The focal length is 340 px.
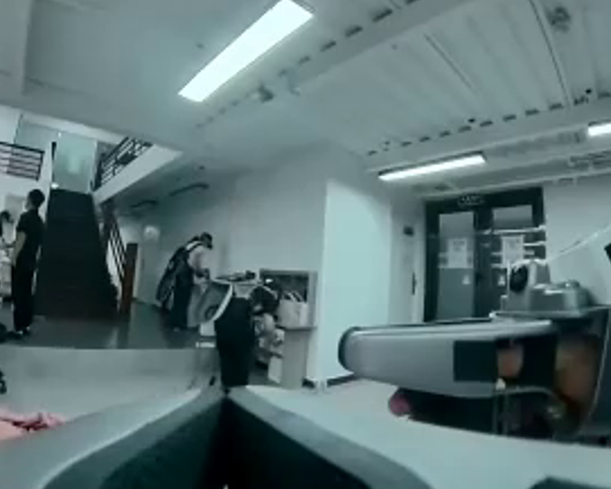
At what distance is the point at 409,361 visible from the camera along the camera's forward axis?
169 millimetres

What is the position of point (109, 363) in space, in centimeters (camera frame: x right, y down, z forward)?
(-192.6, 125.5, 297.4)

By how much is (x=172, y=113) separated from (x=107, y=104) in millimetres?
719

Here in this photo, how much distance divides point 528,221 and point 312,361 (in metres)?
3.605

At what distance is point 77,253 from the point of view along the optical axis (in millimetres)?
4644

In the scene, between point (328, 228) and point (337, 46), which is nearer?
point (337, 46)

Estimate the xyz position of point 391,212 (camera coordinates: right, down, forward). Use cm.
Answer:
(124.5, -44.8, 499.4)

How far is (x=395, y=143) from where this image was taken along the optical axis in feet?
13.675

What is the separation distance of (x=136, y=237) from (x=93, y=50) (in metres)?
3.479

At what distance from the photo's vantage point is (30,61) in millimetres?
2108

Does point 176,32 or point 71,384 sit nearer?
point 176,32

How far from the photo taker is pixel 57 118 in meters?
2.633

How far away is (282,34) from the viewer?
166.4 centimetres

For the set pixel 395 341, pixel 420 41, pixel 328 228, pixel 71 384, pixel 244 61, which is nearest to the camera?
pixel 395 341

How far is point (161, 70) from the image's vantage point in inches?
100.37

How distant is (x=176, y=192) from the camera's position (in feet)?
16.362

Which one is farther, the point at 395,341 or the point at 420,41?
the point at 420,41

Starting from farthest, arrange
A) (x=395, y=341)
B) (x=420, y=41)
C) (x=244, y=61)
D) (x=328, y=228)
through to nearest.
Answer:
(x=328, y=228), (x=420, y=41), (x=244, y=61), (x=395, y=341)

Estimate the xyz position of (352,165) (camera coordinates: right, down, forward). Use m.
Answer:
(0.635, -1.023, 4.451)

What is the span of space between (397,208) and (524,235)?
186.2 cm

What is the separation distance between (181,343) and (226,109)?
271.0cm

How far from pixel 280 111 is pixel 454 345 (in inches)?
138.68

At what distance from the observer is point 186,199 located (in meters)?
5.131
